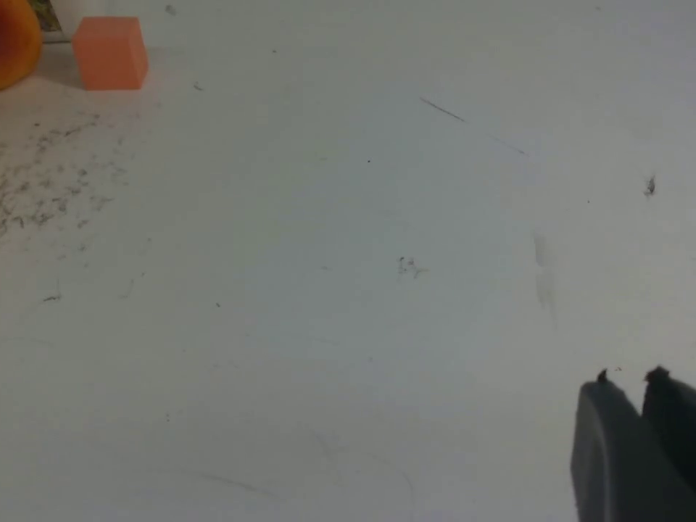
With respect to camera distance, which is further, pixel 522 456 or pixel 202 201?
pixel 202 201

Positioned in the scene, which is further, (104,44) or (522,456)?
(104,44)

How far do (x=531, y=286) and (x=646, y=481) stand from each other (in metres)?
0.237

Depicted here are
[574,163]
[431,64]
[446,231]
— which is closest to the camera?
[446,231]

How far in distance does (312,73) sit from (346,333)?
0.249m

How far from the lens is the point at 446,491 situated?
0.769 ft

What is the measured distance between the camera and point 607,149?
40.0cm

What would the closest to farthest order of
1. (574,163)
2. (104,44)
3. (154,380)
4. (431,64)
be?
(154,380)
(574,163)
(104,44)
(431,64)

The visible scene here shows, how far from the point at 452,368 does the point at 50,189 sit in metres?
0.242

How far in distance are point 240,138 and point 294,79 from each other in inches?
3.28

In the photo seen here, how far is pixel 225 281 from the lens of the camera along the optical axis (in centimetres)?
31.5

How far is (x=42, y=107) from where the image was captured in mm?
436

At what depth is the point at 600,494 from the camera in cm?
8.0

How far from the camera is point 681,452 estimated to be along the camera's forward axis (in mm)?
88

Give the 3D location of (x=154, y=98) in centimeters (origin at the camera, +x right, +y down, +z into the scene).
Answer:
(-12.8, -10.7, 44.4)

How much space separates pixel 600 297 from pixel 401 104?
20.1cm

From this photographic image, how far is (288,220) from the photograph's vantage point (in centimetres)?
34.9

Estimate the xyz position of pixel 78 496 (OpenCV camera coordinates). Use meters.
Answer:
(-0.095, 0.083, 0.235)

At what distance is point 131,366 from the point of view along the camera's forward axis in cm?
27.8

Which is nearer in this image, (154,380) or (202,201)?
(154,380)

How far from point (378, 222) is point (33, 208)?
0.182m

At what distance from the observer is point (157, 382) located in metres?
0.271

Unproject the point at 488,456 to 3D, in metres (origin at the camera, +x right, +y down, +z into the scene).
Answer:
(0.053, 0.074, 0.244)
